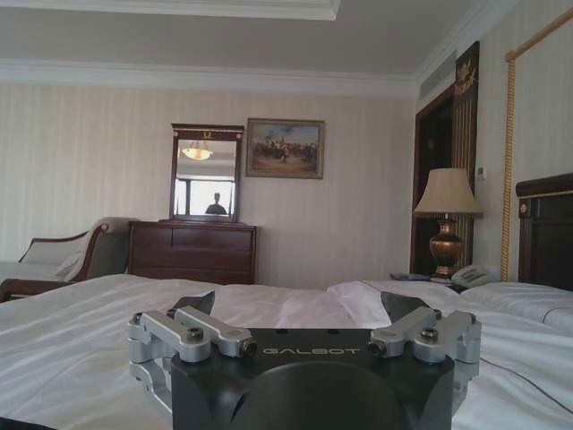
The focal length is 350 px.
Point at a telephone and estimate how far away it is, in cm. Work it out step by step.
Location: (474, 275)
Edge pixels: (451, 281), (488, 272)
Apparent span = √((488 - 451)² + (281 - 272)²) = 38 px
True span ≈ 20.3 cm
Distance = focal length × true span / apparent span = 350 × 20.3 / 38 = 187.0 cm
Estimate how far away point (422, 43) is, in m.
2.95
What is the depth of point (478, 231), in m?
2.36
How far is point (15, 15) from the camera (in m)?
2.77
